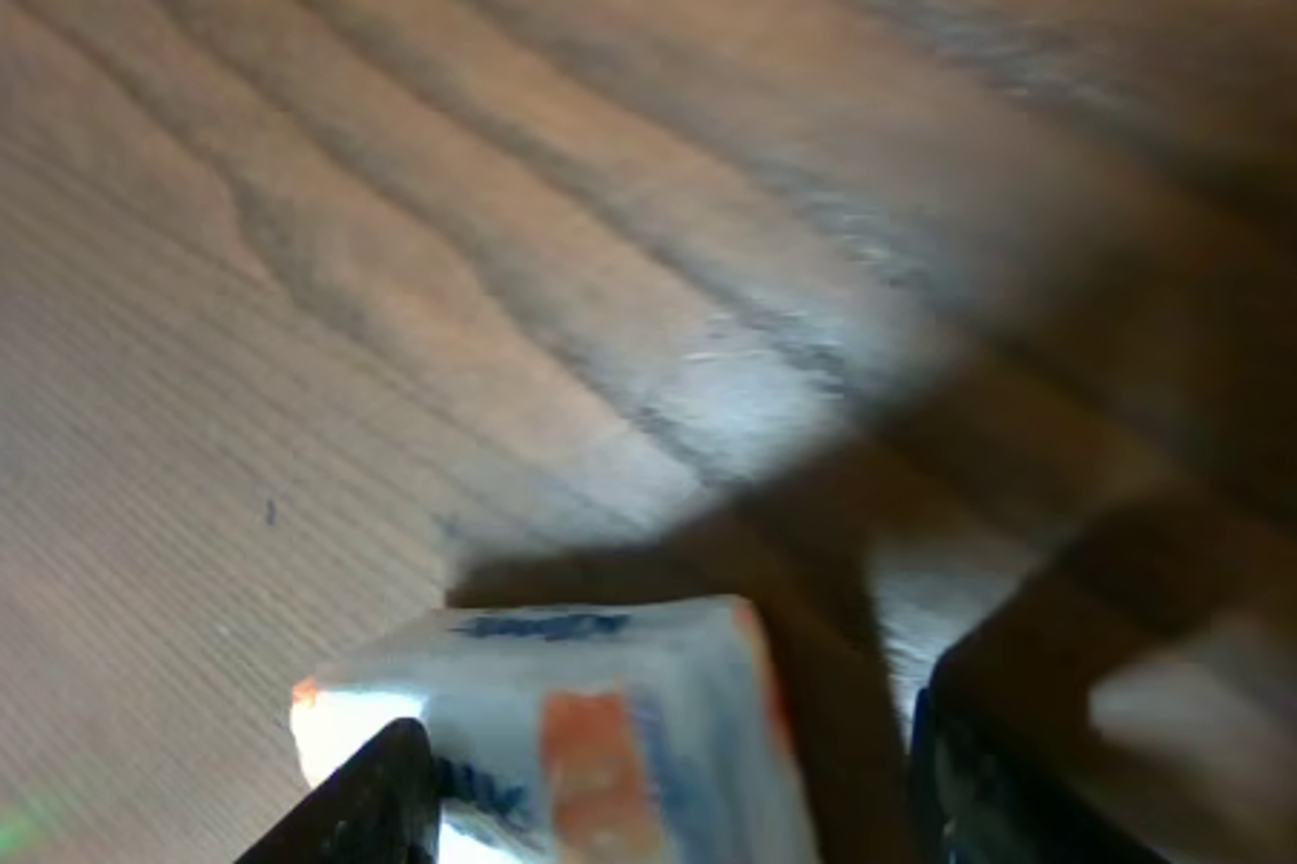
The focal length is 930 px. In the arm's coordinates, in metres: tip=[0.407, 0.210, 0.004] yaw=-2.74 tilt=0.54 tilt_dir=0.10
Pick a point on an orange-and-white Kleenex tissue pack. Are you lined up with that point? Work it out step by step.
Orange-and-white Kleenex tissue pack: pixel (624, 848)
Where the gripper would land: (649, 782)
Offset right in the picture ≈ 0.001 m
Offset up in the picture ≈ -0.002 m
Picture right, in the arm's axes = (cos(yaw), sin(yaw)) = (cos(-2.74), sin(-2.74)) = (-0.920, -0.391)
Picture up, in the arm's axes = (-sin(yaw), cos(yaw)) = (0.391, -0.920)
Move = offset right × picture right + offset up × picture up = 0.001 × (-0.920, -0.391) + (-0.002) × (0.391, -0.920) = (-0.002, 0.001) m
Target = tip + move = (0.407, 0.210) + (-0.002, 0.001) = (0.405, 0.211) m
Length of the move = √((-0.002)² + 0.001²) = 0.002 m
Lined up (within 0.02 m)? 0.002 < 0.02, so yes
